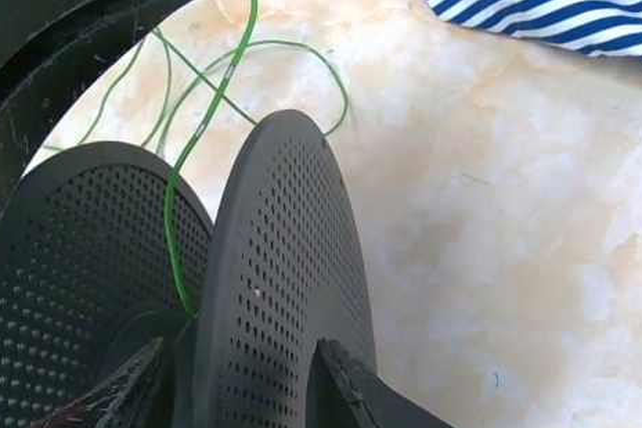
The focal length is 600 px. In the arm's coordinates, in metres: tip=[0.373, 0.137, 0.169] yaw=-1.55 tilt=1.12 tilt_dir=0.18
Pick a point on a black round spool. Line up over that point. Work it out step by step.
Black round spool: at (285, 298)
Going straight down, the gripper lands at: (350, 378)
Gap right in the picture ≈ 0.012 m (as if seen from straight overhead; perspective puts the point's pixel left of the landing spot)
Gap up in the picture ≈ 0.012 m
Picture right, in the arm's axes = (cos(yaw), sin(yaw)) = (cos(-1.55), sin(-1.55)) = (0.021, -1.000)
Picture up, in the arm's axes = (-sin(yaw), cos(yaw)) = (1.000, 0.021)
Move = gap right * picture right + gap up * picture up = 0.012 * (0.021, -1.000) + 0.012 * (1.000, 0.021) = (0.012, -0.012) m
New position = tip + move = (0.373, 0.137) + (0.012, -0.012) = (0.385, 0.125) m
Length of the move = sqrt(0.012^2 + (-0.012)^2) = 0.017 m
Lined up to begin with (within 0.02 m)? 0.017 < 0.02, so yes
